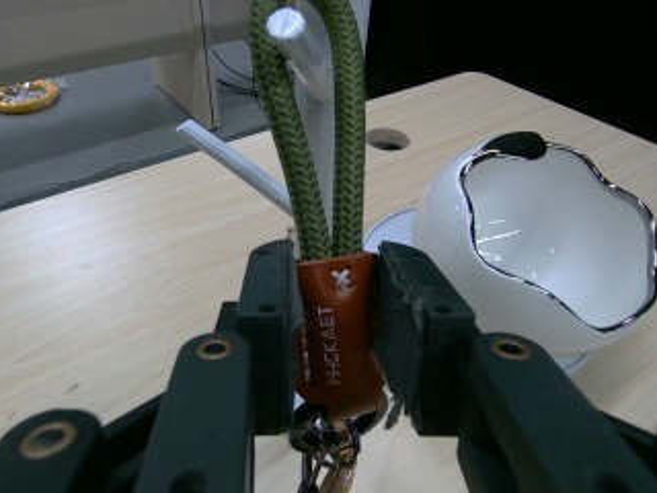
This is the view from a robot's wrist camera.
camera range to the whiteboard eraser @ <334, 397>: not in this picture
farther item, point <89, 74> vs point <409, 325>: point <89, 74>
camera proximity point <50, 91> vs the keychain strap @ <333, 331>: the keychain strap @ <333, 331>
